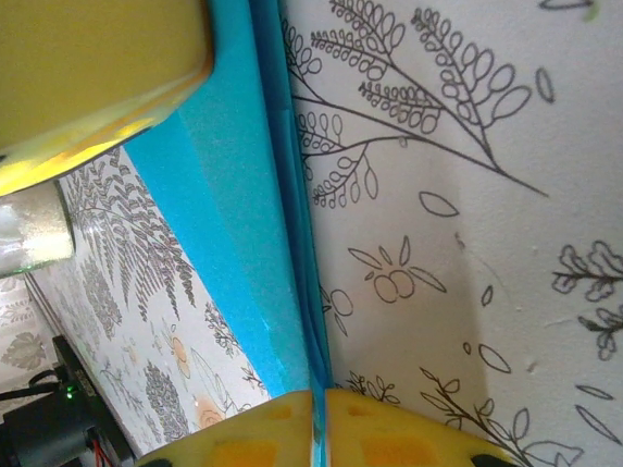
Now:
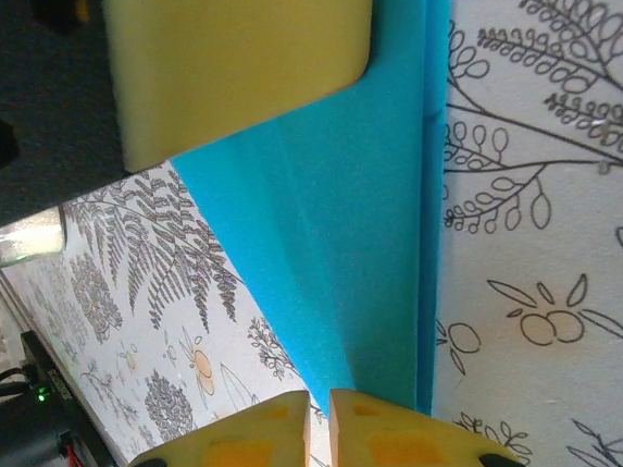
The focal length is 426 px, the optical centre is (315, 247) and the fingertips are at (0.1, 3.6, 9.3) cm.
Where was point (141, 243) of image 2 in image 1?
[125, 243]
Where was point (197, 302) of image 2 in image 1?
[168, 292]
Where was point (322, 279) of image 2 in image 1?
[241, 260]
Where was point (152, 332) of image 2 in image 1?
[142, 325]
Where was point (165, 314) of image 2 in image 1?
[149, 306]
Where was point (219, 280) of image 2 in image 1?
[179, 270]
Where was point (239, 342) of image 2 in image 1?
[200, 326]
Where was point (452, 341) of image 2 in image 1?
[334, 306]
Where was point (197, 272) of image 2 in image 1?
[165, 265]
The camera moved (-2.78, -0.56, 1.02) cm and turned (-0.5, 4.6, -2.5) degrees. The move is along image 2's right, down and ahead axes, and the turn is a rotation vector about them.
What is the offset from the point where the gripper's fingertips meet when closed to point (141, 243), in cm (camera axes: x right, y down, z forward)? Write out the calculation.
Match in image 1: (125, 243)
Lens distortion: small
Corrected for the turn = (125, 243) rotated by (0.5, -4.6, 2.5) degrees = (83, 230)
Shift in x = 83 - 141 = -58 px
Pixels from centre = 83 - 315 = -232 px
Depth = (focal length * move right - pixels from centre * move ahead) / shift = (426 * (-2.78) - (-232) * 1.02) / (-58) = (-1184.28 - (-236.64)) / (-58) = -947.64 / (-58) = 16.3 cm
Right of the camera = (x - centre x) * depth / focal length = (141 - 315) * 16.3 / 426 = -6.7 cm
Down from the camera = (y - centre y) * depth / focal length = (243 - 247) * 16.3 / 426 = -0.2 cm
Offset = (right, down, depth) - fingertips = (-6.7, -0.2, 16.3) - (0.1, 3.6, 9.3) = (-6.8, -3.8, 7.0) cm
Between the fingers? no
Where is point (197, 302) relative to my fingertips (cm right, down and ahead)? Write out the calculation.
Match in image 1: (168, 292)
Lens distortion: small
Corrected for the turn = (168, 292) rotated by (0.5, -4.6, 2.5) degrees = (127, 282)
Shift in x = 127 - 197 = -70 px
Pixels from centre = 127 - 315 = -188 px
Depth = (focal length * move right - pixels from centre * move ahead) / shift = (426 * (-2.78) - (-188) * 1.02) / (-70) = (-1184.28 - (-191.76)) / (-70) = -992.52 / (-70) = 14.2 cm
Right of the camera = (x - centre x) * depth / focal length = (197 - 315) * 14.2 / 426 = -3.9 cm
Down from the camera = (y - centre y) * depth / focal length = (302 - 247) * 14.2 / 426 = 1.8 cm
Offset = (right, down, depth) - fingertips = (-3.9, 1.8, 14.2) - (0.1, 3.6, 9.3) = (-4.0, -1.8, 4.9) cm
Between the fingers? no
